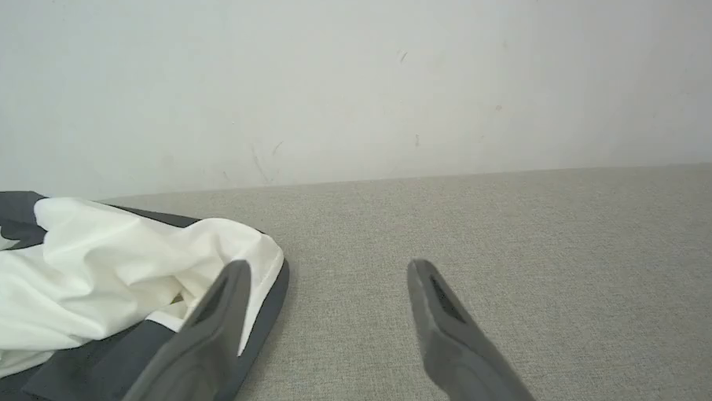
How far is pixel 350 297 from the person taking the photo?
299 mm

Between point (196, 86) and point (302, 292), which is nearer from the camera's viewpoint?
point (302, 292)

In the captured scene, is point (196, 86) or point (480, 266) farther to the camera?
point (196, 86)

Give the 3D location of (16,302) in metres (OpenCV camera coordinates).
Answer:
(-0.216, 0.064, 0.229)

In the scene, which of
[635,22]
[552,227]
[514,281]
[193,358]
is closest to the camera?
[193,358]

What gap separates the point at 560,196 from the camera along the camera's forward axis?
0.44 meters

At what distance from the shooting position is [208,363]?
7.4cm

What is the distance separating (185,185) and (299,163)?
0.20 metres

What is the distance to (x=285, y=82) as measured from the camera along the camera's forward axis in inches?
22.73

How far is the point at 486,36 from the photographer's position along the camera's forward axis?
1.839ft

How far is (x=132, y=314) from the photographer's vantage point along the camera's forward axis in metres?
0.24

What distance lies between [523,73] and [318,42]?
30.8 centimetres

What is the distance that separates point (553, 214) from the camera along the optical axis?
0.40 m

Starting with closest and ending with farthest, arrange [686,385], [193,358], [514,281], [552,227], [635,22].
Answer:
[193,358]
[686,385]
[514,281]
[552,227]
[635,22]

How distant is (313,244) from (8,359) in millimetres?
234

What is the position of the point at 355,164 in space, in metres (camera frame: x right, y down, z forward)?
(-0.002, -0.059, 0.656)

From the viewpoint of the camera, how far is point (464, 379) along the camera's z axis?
7.0cm

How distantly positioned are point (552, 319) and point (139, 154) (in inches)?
24.50

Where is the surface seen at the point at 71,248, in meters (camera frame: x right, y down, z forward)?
(-0.186, 0.032, 0.243)

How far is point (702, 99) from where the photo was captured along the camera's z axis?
634 mm

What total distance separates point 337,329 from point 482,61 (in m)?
0.47

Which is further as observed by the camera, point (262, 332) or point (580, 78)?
point (580, 78)

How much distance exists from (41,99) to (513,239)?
677mm
